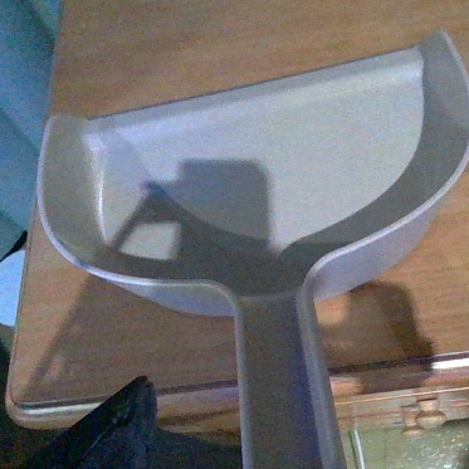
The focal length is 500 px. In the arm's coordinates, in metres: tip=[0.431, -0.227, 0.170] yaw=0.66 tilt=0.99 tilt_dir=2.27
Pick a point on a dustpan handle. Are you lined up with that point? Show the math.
Dustpan handle: at (287, 463)
Going straight down, the gripper lands at: (345, 447)
Error right in the image ~ -0.019 m
Error up in the image ~ -0.003 m
Image right, in the arm's axes = (cos(yaw), sin(yaw)) = (cos(0.66), sin(0.66)) = (0.790, 0.613)
Image up, in the arm's axes = (-sin(yaw), cos(yaw)) = (-0.613, 0.790)
Move = error right * image right + error up * image up = -0.019 * (0.790, 0.613) + (-0.003) * (-0.613, 0.790) = (-0.013, -0.014) m
Target = tip + move = (0.431, -0.227) + (-0.013, -0.014) = (0.418, -0.241) m
Distance to move = sqrt((-0.013)**2 + (-0.014)**2) = 0.019 m
Lined up (within 0.02 m)? 0.019 < 0.02, so yes
